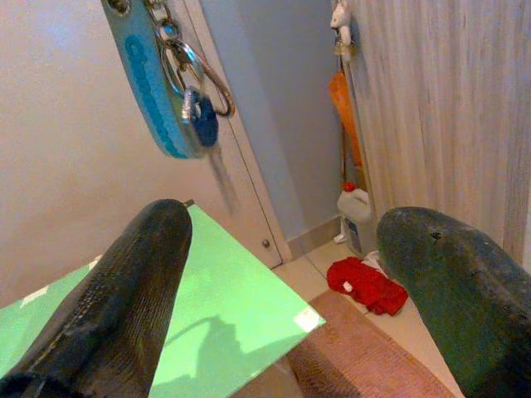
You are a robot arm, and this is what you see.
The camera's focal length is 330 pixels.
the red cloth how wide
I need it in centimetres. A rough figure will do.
12 centimetres
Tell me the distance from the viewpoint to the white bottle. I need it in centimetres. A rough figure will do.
105 centimetres
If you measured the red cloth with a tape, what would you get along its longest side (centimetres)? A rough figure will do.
26 centimetres
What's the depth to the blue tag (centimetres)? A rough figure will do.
11 centimetres
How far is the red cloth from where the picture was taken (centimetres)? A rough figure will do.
103 centimetres
